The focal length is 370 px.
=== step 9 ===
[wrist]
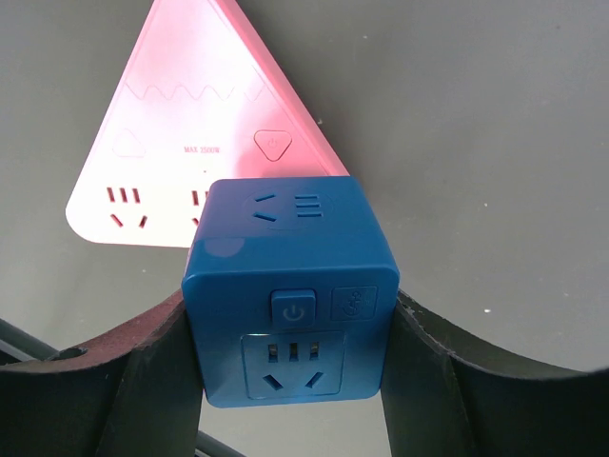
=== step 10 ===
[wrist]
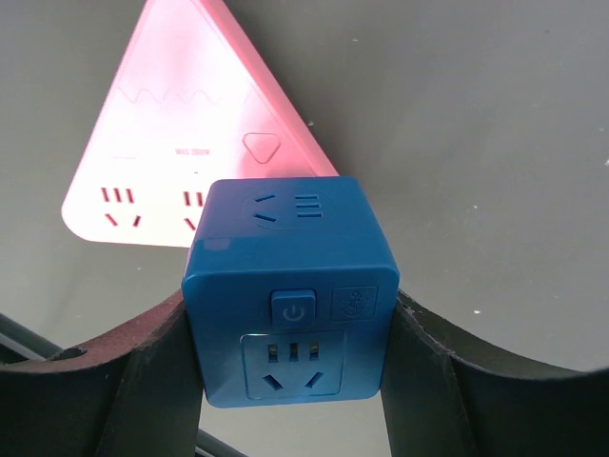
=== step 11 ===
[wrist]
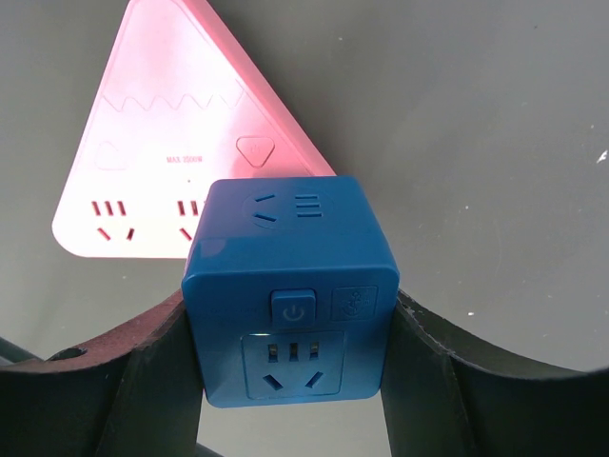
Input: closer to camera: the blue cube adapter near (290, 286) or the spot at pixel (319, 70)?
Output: the blue cube adapter near (290, 286)
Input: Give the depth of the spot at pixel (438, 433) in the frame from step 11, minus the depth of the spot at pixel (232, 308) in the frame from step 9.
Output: -2.6 centimeters
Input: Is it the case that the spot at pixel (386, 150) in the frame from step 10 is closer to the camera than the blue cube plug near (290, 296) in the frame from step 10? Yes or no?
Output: no
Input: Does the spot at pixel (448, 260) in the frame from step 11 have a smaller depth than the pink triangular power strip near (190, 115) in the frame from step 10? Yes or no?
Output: no
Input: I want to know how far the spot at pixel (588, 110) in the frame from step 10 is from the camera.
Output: 18.3 centimeters
